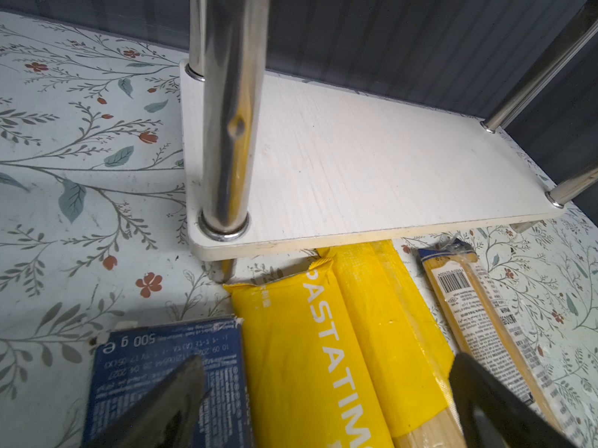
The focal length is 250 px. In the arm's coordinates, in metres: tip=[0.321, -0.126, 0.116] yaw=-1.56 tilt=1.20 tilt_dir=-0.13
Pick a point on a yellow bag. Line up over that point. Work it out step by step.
Yellow bag: at (313, 398)
Where the gripper would land: (283, 397)
Error right in the picture ≈ 0.018 m
Error up in the picture ≈ 0.000 m
Picture right, in the arm's axes = (cos(yaw), sin(yaw)) = (cos(-1.56), sin(-1.56)) = (0.011, -1.000)
Picture up, in the arm's axes = (-sin(yaw), cos(yaw)) = (1.000, 0.011)
Move = error right · picture right + error up · picture up = 0.018 · (0.011, -1.000) + 0.000 · (1.000, 0.011) = (0.000, -0.018) m
Goal = tip + move = (0.321, -0.126) + (0.000, -0.018) = (0.321, -0.144) m
Distance to move = √(0.000² + (-0.018)²) = 0.018 m
Lined up before the move (within 0.02 m)? 0.018 < 0.02, so yes
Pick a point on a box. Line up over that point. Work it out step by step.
Box: at (141, 353)
Where the gripper would land: (283, 397)
Error right in the picture ≈ -0.079 m
Error up in the picture ≈ 0.013 m
Picture right, in the arm's axes = (cos(yaw), sin(yaw)) = (cos(-1.56), sin(-1.56)) = (0.011, -1.000)
Picture up, in the arm's axes = (-sin(yaw), cos(yaw)) = (1.000, 0.011)
Move = error right · picture right + error up · picture up = -0.079 · (0.011, -1.000) + 0.013 · (1.000, 0.011) = (0.012, 0.079) m
Goal = tip + move = (0.321, -0.126) + (0.012, 0.079) = (0.333, -0.047) m
Distance to move = √(0.012² + 0.079²) = 0.080 m
Lined up before the move (within 0.02 m)? 0.080 ≥ 0.02, so no
